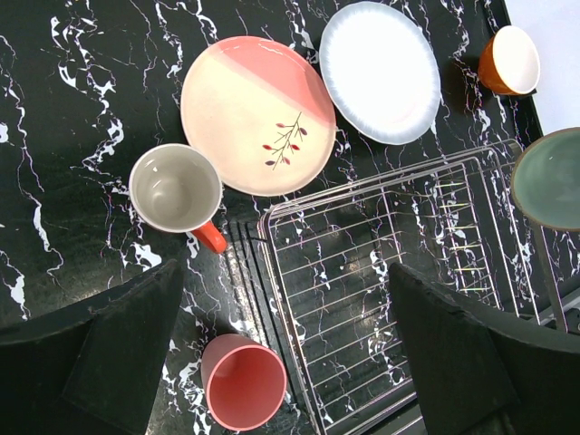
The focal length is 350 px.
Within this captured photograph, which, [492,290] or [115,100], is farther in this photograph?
[492,290]

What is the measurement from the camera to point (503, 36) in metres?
0.589

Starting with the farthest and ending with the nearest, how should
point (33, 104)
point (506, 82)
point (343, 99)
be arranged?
1. point (506, 82)
2. point (343, 99)
3. point (33, 104)

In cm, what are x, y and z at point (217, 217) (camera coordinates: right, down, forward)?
(-9.1, -0.5, 43.7)

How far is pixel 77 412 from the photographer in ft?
0.245

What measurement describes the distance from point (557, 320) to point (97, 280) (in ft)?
2.397

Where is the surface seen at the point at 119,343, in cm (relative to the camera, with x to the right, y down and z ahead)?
(-4.5, 3.2, 9.2)

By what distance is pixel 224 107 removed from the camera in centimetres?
44.2

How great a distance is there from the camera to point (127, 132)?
1.323 feet

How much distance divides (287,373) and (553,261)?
575 mm

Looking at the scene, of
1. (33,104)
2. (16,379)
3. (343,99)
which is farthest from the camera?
(343,99)

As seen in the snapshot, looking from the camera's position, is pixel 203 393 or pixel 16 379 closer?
pixel 16 379

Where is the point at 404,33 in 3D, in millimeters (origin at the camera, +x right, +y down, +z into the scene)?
(171, -284, 530)

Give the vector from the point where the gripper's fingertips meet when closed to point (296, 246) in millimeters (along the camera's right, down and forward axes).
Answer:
(9, 16, 326)

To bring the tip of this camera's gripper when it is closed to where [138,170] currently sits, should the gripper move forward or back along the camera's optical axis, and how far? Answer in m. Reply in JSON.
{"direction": "forward", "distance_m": 0.171}

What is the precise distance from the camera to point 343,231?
0.504 metres

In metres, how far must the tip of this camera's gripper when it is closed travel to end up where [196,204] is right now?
0.265

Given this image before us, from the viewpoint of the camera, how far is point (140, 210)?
12.23 inches

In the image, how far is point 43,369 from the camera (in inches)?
2.50

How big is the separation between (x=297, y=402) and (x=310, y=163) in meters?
0.318

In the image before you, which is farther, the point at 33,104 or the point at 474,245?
the point at 474,245

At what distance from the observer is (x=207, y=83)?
1.421ft

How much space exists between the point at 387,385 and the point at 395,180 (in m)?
0.299

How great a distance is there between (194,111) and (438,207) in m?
0.403

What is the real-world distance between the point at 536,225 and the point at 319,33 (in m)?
0.528

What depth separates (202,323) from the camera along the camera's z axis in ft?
1.381

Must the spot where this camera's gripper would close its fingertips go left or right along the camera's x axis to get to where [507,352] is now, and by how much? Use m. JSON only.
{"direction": "right", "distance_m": 0.045}
